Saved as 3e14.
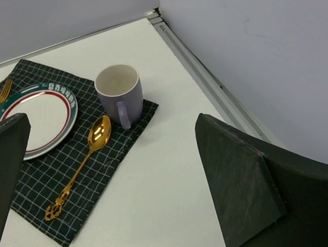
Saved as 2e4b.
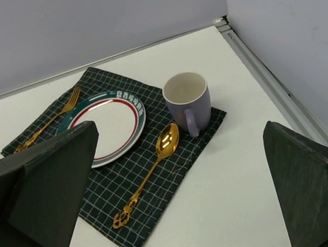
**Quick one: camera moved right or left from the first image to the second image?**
left

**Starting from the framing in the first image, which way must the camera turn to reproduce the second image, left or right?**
left

